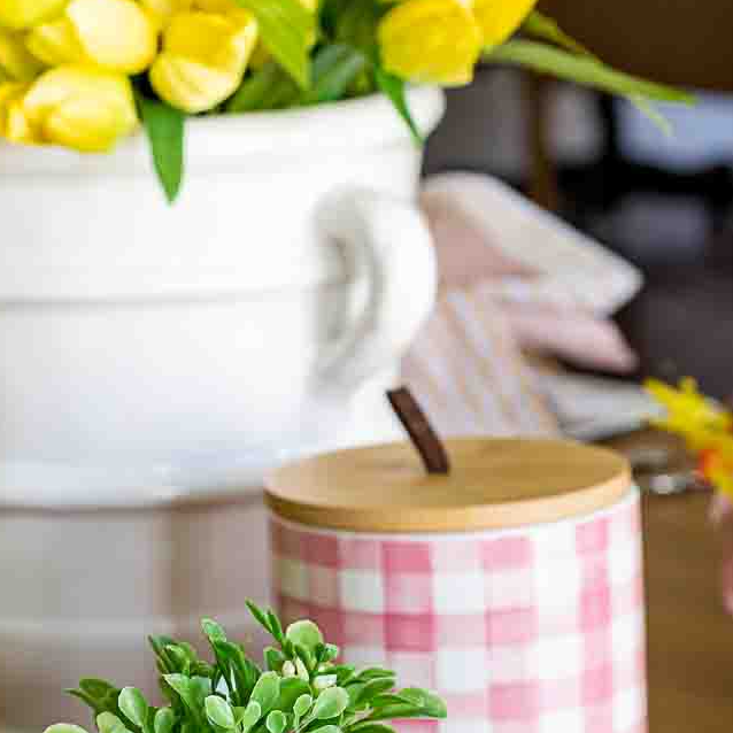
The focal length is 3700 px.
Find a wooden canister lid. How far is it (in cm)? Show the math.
Pixel: (454, 492)
Edges: (269, 495), (627, 478)
Apparent size = sqrt((627 - 269)^2 + (495 - 478)^2) = 358 px
True size: about 10.5 cm
Depth = focal length * true size / apparent size = 3700 * 10.5 / 358 = 108.5 cm
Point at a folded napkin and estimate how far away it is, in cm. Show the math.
Pixel: (512, 310)
Edges: (510, 188), (514, 433)
Apparent size = sqrt((514 - 510)^2 + (433 - 188)^2) = 245 px
True size: about 10.5 cm
Depth = focal length * true size / apparent size = 3700 * 10.5 / 245 = 158.6 cm
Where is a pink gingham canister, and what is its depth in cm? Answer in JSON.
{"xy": [494, 655], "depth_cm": 106.1}
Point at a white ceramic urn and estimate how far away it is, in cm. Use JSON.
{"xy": [108, 373], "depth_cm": 117.1}
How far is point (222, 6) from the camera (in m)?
1.110
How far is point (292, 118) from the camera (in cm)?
115.5
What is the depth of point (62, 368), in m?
1.171
